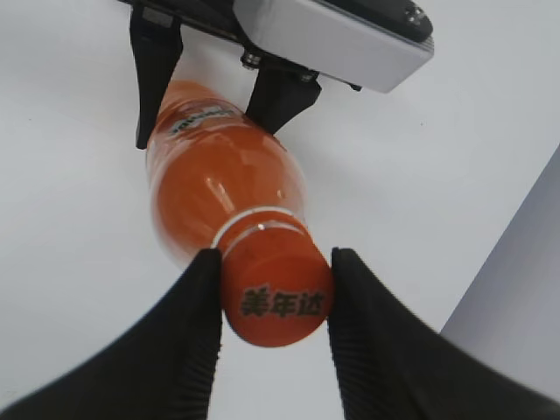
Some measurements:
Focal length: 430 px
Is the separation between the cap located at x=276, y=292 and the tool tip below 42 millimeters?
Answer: yes
